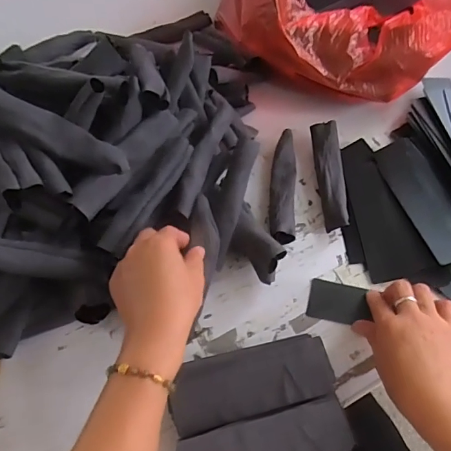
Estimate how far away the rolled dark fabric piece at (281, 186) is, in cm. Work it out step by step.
Endpoints: (284, 130), (281, 244)
Real size ≈ 14.1 cm
Apparent size = √((284 - 281)² + (244 - 130)²) = 114 px
Focal length ≈ 440 px
Distance from the camera = focal length · real size / apparent size = 440 · 14.1 / 114 = 54.4 cm
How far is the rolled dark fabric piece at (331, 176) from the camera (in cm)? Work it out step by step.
Endpoints: (322, 123), (337, 228)
Real size ≈ 13.3 cm
Apparent size = √((337 - 322)² + (228 - 123)²) = 106 px
Distance from the camera = focal length · real size / apparent size = 440 · 13.3 / 106 = 55.2 cm
